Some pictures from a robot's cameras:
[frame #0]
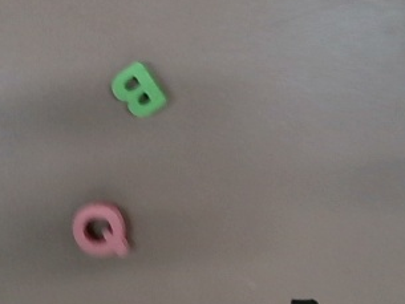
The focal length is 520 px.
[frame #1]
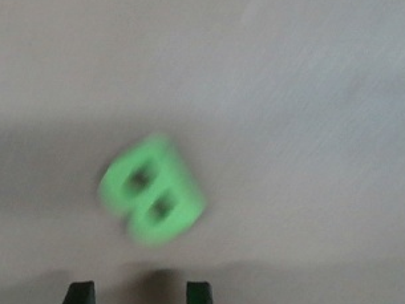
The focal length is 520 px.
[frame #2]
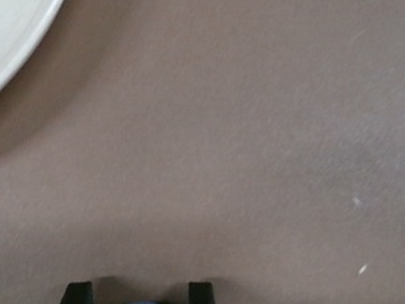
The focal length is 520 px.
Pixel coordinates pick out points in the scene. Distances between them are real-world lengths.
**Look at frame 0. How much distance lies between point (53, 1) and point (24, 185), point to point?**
Around 0.120 meters.

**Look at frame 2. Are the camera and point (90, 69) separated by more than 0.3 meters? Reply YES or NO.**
NO.

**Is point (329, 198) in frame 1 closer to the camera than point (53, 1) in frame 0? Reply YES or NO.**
YES.

